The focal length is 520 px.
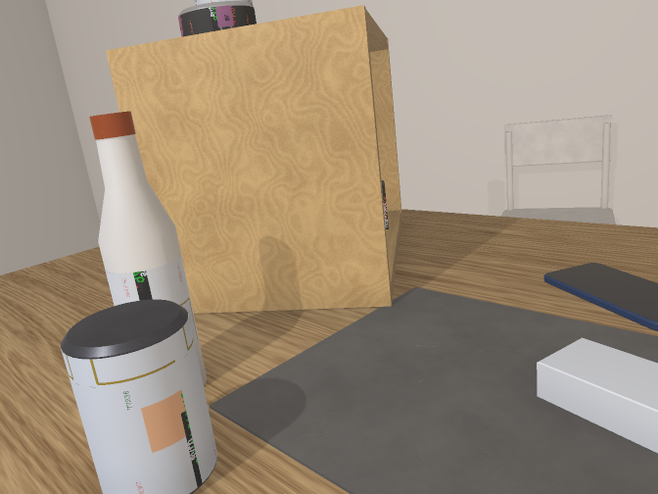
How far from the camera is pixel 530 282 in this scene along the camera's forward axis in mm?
573

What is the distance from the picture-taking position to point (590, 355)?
36.3cm

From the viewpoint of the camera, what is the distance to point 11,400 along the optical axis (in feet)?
1.472

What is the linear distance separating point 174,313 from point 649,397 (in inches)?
11.20

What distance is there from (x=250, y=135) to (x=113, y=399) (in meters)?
0.312

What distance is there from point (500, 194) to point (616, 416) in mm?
2404

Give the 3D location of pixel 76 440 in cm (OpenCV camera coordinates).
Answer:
(-19.0, 14.6, 38.1)

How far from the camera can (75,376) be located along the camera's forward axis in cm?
28.1

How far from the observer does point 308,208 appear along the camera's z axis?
53.1cm

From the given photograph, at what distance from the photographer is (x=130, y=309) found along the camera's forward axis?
0.323 meters

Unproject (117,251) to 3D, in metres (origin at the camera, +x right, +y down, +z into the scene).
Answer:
(-0.159, 0.003, 0.379)

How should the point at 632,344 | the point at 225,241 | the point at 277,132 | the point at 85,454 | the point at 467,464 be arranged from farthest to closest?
the point at 225,241
the point at 277,132
the point at 632,344
the point at 85,454
the point at 467,464

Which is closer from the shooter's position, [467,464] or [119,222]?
[467,464]

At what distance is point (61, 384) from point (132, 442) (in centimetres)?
22.8

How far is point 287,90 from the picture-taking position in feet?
1.636

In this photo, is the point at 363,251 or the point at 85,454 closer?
the point at 85,454

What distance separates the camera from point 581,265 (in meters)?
0.583

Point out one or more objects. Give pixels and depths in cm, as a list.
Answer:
- box (626, 393): 31.8 cm
- phone (634, 297): 49.2 cm
- can (141, 398): 28.1 cm
